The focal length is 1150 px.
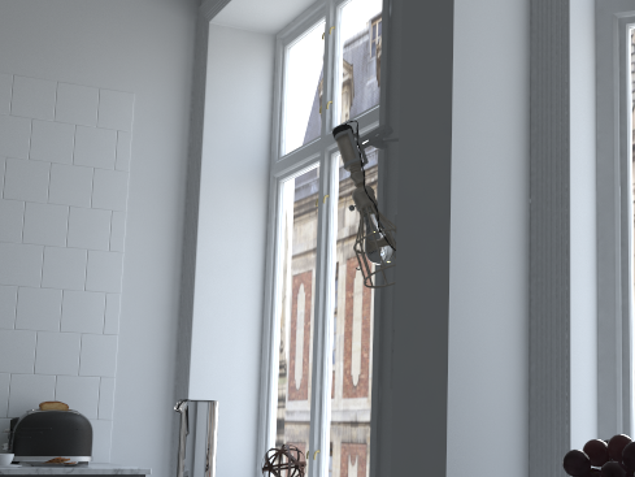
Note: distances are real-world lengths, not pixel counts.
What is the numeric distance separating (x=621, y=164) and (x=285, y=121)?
2.34m

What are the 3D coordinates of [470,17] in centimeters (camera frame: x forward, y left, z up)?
(248, -33, 48)

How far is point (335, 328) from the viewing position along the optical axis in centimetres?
426

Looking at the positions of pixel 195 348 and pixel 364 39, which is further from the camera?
pixel 195 348

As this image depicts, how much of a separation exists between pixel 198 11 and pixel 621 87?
2.61 meters

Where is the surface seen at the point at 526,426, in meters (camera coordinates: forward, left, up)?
(2.55, -0.47, -0.42)

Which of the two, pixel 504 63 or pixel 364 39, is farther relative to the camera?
pixel 364 39

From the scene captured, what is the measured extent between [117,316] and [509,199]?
2.52 metres

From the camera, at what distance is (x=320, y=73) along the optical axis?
4.66 meters

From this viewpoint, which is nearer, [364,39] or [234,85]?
[364,39]

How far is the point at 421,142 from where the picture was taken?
2421 millimetres

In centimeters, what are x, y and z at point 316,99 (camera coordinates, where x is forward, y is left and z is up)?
(467, 0, 56)

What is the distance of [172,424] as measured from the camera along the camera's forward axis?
15.6 ft

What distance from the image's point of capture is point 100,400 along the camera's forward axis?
4659mm

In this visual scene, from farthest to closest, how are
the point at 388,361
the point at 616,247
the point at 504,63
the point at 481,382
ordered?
1. the point at 388,361
2. the point at 616,247
3. the point at 504,63
4. the point at 481,382

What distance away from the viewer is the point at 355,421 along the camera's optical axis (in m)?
4.02

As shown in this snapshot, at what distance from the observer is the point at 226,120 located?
4933mm

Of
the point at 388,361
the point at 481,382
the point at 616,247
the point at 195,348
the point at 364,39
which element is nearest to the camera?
the point at 481,382

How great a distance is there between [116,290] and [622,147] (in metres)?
2.51

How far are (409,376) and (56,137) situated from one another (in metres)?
2.77

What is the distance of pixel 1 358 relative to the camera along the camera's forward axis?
4.54 metres

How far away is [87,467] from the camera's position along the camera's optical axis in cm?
412

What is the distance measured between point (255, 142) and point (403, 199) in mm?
2601
